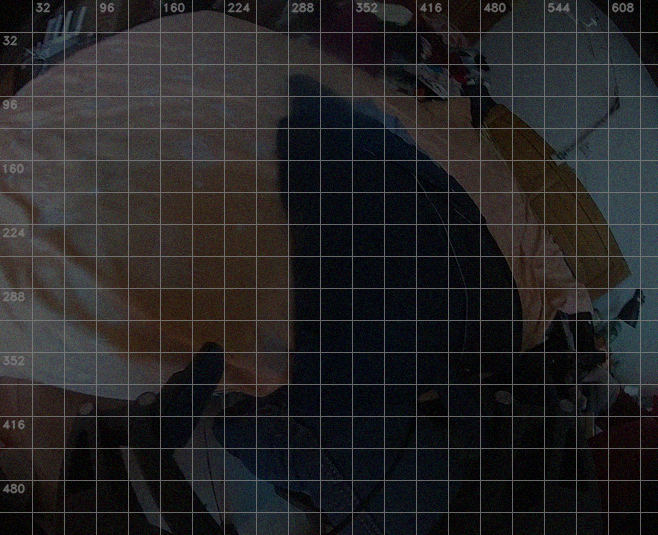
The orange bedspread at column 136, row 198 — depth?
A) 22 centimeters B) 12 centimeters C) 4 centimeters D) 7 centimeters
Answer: B
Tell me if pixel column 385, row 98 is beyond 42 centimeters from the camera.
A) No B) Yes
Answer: B
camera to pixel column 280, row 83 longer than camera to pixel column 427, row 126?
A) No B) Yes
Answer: A
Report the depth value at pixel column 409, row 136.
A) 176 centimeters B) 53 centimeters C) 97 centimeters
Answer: B
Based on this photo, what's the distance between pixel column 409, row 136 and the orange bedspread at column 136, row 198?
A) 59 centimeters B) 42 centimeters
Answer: A
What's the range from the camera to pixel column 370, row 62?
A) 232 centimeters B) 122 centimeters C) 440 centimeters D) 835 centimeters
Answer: B
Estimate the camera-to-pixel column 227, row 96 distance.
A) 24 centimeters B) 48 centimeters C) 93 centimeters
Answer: A
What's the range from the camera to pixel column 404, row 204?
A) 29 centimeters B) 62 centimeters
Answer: A
